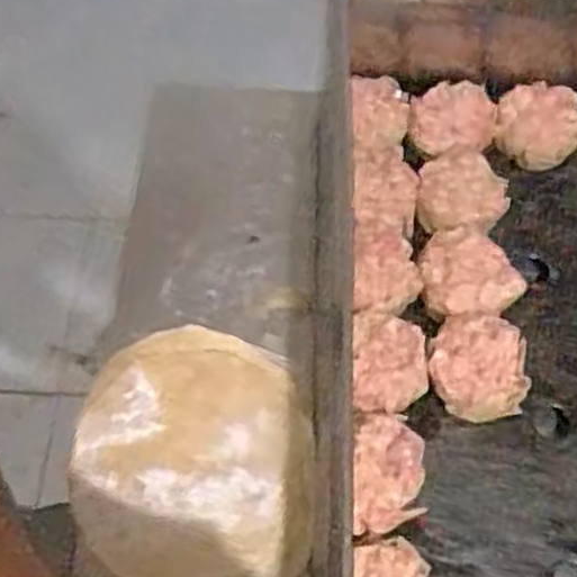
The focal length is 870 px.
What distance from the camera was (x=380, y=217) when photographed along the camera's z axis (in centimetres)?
37.5

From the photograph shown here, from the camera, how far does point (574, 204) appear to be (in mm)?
411

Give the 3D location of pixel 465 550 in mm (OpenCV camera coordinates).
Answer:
(67, 99, 332)

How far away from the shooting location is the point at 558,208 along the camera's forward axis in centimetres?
41.0

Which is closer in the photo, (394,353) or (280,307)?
(394,353)

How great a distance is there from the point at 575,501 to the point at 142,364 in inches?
7.31

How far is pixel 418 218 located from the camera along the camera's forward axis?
389mm

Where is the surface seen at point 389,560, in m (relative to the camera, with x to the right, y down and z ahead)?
(0.035, 0.093, 0.303)

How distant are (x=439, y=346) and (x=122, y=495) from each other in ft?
0.451

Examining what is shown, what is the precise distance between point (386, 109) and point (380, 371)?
0.137m

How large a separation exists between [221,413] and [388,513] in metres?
0.087

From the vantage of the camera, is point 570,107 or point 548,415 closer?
point 548,415

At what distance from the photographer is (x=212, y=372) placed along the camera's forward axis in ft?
1.232

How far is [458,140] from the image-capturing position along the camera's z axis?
0.406 meters

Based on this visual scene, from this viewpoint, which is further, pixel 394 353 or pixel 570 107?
pixel 570 107

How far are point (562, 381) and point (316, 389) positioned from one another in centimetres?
10.6

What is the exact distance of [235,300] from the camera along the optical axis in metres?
0.405

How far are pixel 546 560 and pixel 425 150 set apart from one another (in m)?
0.188

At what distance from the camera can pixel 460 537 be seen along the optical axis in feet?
1.095

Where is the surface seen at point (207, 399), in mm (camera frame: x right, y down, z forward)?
(-34, 47, 370)

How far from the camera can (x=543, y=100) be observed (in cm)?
41.2
